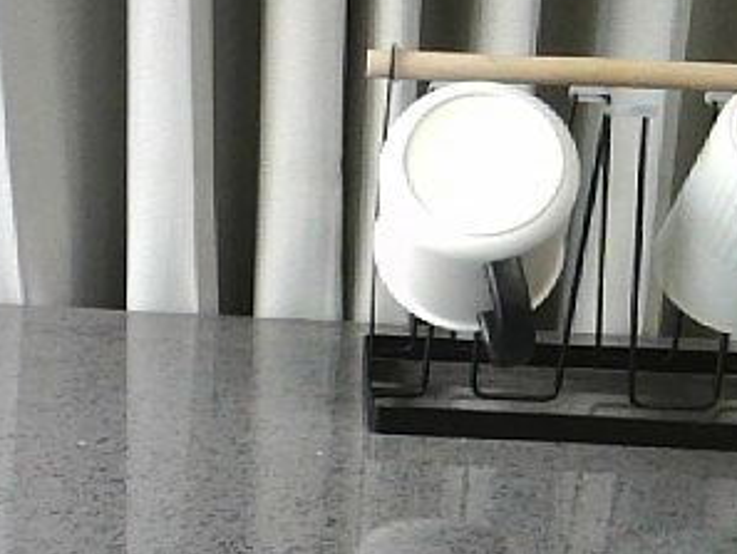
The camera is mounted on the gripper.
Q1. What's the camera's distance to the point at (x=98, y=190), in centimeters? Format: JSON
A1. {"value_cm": 79}

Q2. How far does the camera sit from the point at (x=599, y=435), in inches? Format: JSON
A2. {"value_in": 23}

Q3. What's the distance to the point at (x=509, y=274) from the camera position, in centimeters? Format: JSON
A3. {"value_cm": 52}

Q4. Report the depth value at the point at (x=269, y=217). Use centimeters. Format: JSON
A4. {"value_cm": 76}

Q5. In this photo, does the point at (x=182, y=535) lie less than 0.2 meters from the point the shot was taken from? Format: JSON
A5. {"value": false}

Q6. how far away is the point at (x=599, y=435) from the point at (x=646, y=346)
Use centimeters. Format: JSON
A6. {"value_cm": 13}

